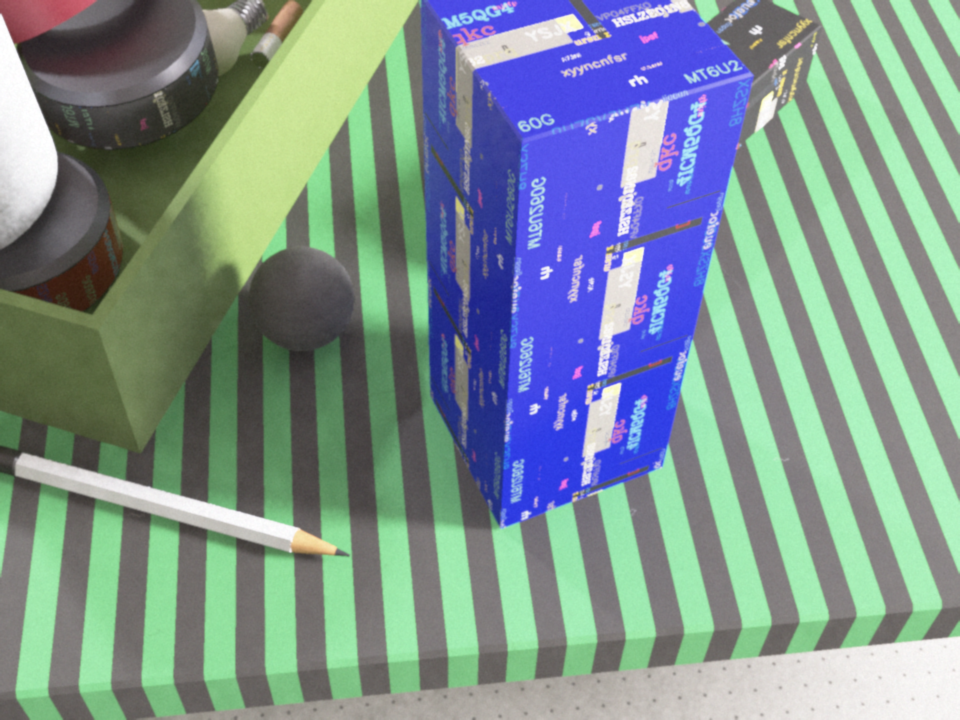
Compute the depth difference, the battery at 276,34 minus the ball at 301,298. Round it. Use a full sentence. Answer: From the camera, the battery at 276,34 is more distant than the ball at 301,298 by 6 inches.
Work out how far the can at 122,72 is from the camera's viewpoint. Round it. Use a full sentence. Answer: In camera coordinates, the can at 122,72 has a depth of 22 inches.
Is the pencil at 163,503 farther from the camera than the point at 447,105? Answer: Yep
